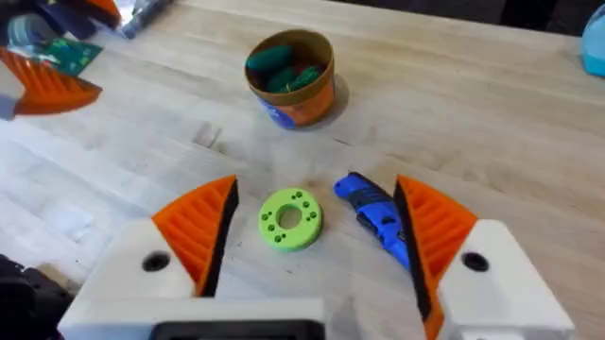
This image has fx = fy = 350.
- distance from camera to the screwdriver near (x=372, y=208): 17.0 inches
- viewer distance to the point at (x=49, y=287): 18.4 inches
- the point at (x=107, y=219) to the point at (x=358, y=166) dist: 16.2 inches
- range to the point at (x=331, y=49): 19.9 inches
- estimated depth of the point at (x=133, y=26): 32.0 inches
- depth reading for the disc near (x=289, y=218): 19.2 inches
